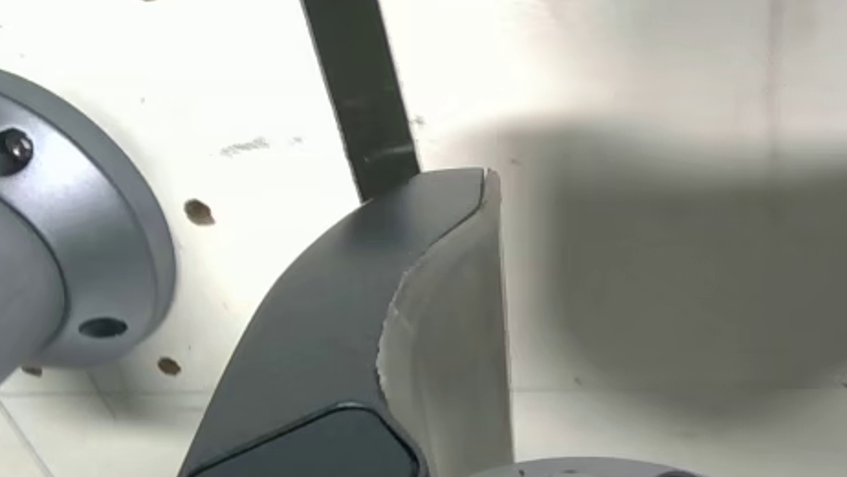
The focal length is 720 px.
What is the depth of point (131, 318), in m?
0.224
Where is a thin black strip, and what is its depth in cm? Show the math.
Location: (349, 41)
Endpoints: (317, 56), (387, 39)
Apparent span = sqrt((387 - 317)^2 + (56 - 39)^2) = 72 px
Actual span: about 1.9 cm
Distance = focal length * actual span / apparent span = 720 * 1.9 / 72 = 19.0 cm
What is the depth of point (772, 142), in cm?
17.7
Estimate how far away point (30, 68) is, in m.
0.198
